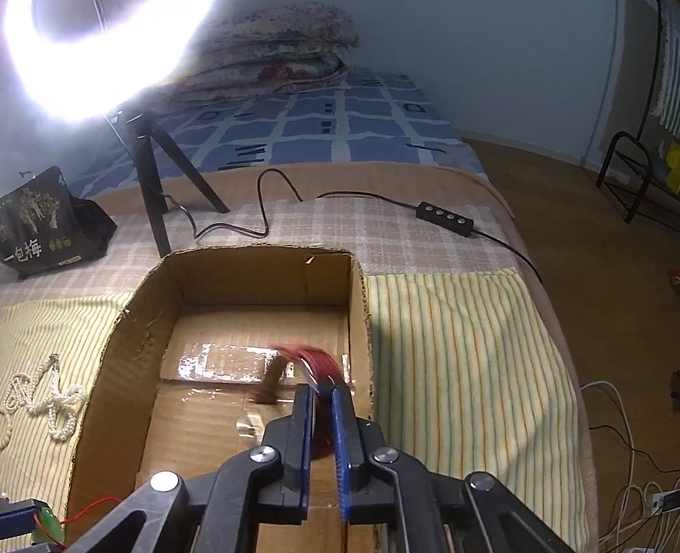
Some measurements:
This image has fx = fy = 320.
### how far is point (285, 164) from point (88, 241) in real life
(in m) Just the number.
0.318

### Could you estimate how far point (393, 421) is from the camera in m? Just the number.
0.204

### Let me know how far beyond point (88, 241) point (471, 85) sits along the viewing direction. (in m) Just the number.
0.948

